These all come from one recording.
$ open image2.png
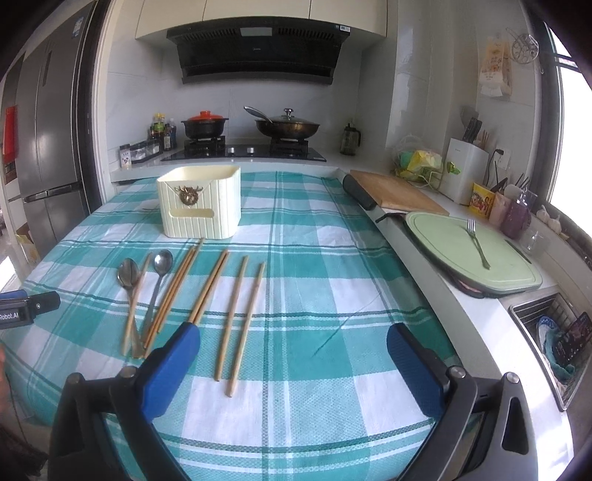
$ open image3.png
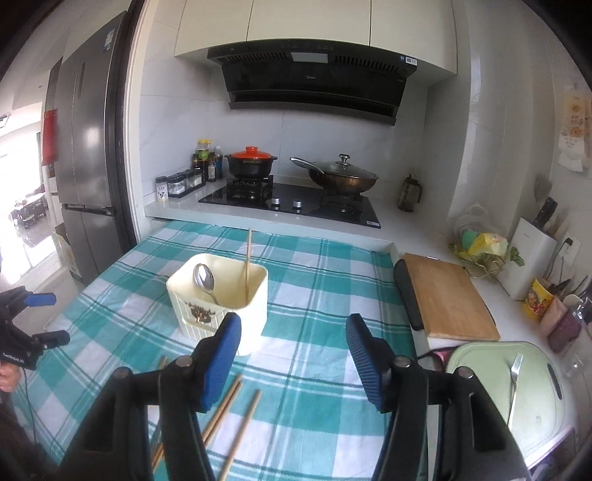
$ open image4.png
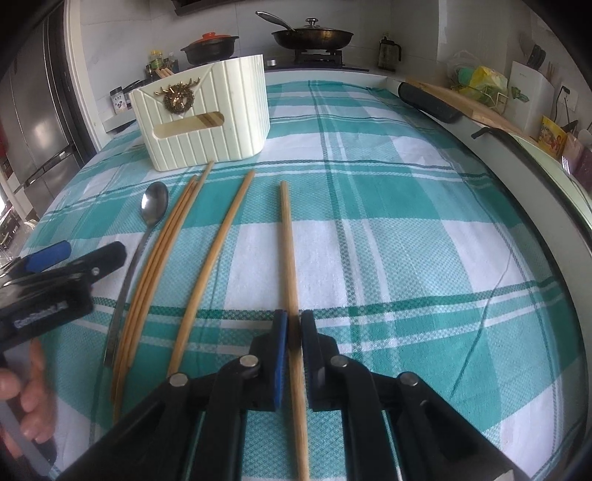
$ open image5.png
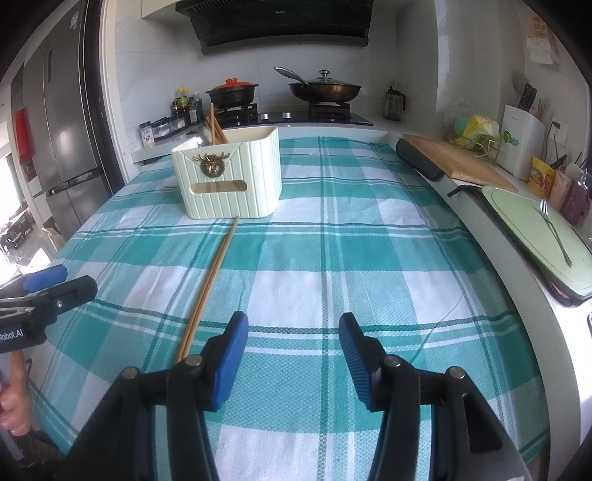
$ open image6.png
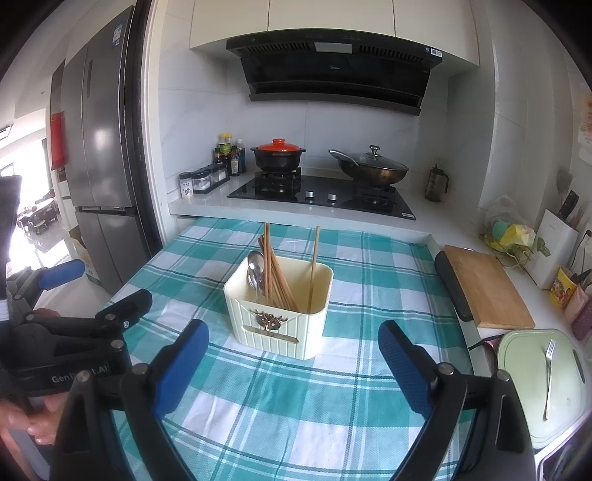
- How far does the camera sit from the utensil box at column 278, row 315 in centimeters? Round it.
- 32 cm
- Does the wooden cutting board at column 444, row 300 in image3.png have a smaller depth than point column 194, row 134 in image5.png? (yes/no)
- Yes
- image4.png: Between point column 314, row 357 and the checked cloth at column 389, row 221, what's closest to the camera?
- Point column 314, row 357
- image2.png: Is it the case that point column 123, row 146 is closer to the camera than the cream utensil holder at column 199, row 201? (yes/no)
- No
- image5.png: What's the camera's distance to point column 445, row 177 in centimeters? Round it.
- 35 cm
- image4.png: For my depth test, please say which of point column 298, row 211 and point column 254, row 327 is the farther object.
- Point column 298, row 211
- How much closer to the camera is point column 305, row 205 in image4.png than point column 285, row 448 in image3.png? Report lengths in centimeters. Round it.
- 5 cm
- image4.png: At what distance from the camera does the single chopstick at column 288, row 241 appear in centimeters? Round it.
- 16 cm
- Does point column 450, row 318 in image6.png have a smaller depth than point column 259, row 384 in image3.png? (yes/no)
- No
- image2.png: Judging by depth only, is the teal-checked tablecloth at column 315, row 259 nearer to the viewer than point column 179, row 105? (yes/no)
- Yes
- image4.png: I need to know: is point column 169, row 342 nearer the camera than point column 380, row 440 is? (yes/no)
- No
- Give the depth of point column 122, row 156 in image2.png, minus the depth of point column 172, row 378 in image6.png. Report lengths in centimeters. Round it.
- 68 cm
